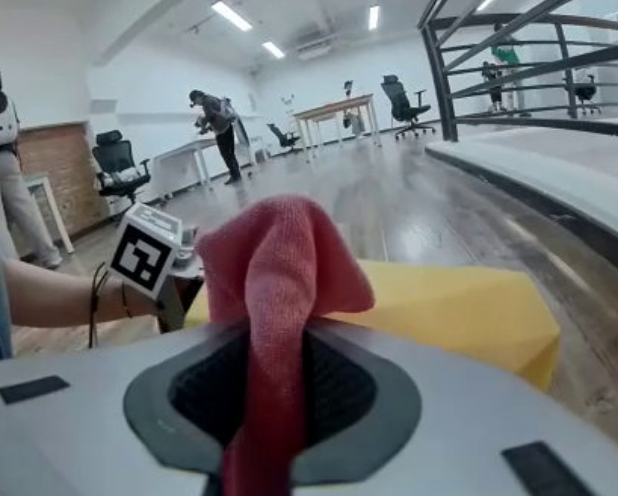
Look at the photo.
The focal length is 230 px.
<question>Determine whether pixel (105, 204) or pixel (392, 18) is closer to the camera.</question>
<answer>pixel (105, 204)</answer>
<question>Find the difference in distance from the camera, pixel (139, 195) versus pixel (114, 337).</question>
<answer>about 2.16m</answer>
<question>Is pixel (448, 170) or pixel (259, 14) the nearer one?</question>
<answer>pixel (448, 170)</answer>
<question>How far are pixel (259, 14) and pixel (105, 204) from each other?</question>
<answer>about 4.52m</answer>
